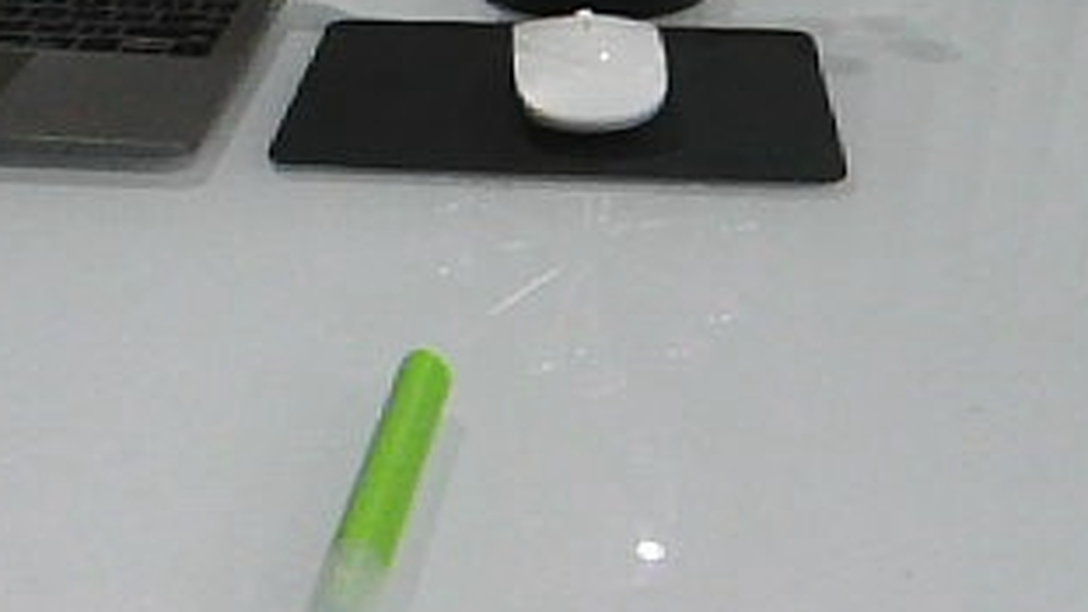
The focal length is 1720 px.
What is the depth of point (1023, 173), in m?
0.616
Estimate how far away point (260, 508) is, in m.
0.438
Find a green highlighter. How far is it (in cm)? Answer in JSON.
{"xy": [369, 540], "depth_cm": 40.9}
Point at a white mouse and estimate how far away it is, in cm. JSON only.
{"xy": [585, 68], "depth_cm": 64.6}
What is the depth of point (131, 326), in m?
0.521
